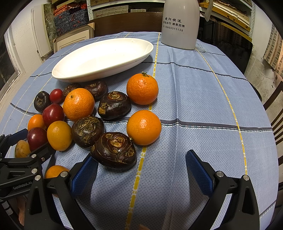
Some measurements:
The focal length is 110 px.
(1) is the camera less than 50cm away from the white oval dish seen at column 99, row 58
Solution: Yes
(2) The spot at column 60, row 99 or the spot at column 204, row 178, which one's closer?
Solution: spot at column 204, row 178
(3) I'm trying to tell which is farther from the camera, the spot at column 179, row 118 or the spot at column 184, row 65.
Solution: spot at column 184, row 65
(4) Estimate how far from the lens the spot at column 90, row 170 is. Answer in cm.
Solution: 8.5
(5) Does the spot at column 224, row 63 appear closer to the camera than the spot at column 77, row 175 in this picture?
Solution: No
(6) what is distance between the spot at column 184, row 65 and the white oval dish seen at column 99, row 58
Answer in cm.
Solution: 22.4
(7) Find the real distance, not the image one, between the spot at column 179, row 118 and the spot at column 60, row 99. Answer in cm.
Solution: 20.3
